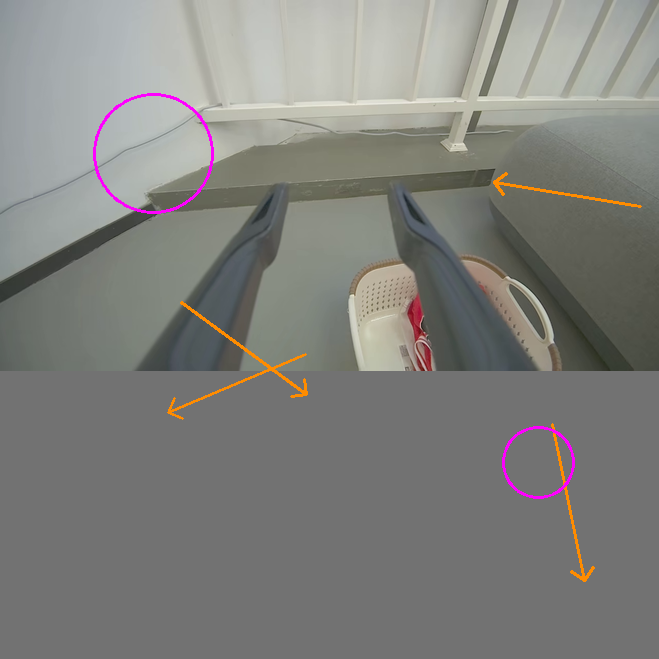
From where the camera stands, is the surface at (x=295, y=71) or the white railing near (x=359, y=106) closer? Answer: The white railing near (x=359, y=106) is nearer the lens.
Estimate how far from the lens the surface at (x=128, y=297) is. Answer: It's about 52.9 centimeters away.
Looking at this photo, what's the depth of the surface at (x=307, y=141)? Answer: Roughly 96.2 centimeters from the viewpoint.
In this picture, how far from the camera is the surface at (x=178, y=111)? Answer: About 66.6 centimeters.
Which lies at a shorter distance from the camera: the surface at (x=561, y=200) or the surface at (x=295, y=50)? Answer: That would be the surface at (x=561, y=200).
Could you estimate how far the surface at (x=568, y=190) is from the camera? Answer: Roughly 44.2 centimeters from the viewpoint.
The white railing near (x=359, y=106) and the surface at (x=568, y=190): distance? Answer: It's about 52.9 centimeters.
